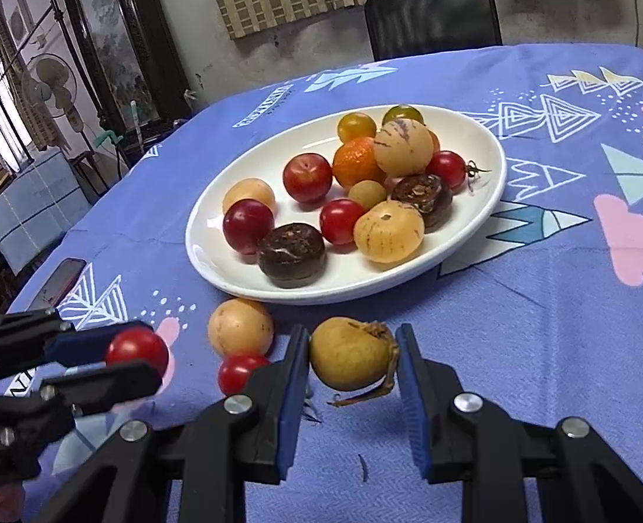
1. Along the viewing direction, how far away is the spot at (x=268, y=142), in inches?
14.2 in
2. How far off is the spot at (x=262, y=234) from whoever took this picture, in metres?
0.249 m
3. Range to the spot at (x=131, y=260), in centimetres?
35.0 cm
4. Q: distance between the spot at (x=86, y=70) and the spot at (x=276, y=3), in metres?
1.186 m
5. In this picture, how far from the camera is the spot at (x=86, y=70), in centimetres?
147.7 cm
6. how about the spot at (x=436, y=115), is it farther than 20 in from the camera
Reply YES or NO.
NO
